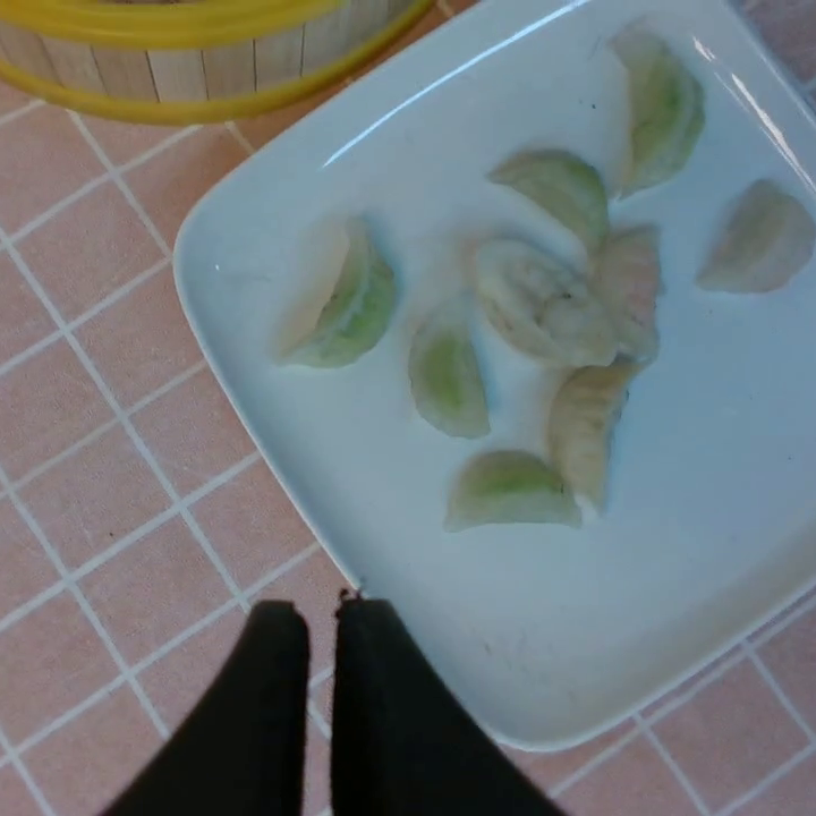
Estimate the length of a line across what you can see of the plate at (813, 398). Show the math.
Physical size ≈ 23.8 cm
Edge pixels: (381, 67), (775, 610)
Size in pixels = √((775 - 381)² + (610 - 67)²) = 671 px
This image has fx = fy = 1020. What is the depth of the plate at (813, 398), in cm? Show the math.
Distance = focal length × physical size / size in pixels = 1020 × 23.8 / 671 = 36.2 cm
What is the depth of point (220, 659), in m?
0.36
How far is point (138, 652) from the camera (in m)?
0.36
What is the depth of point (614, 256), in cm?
37.1
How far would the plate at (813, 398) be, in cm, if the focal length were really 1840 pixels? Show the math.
Distance = focal length × physical size / size in pixels = 1840 × 23.8 / 671 = 65.3 cm
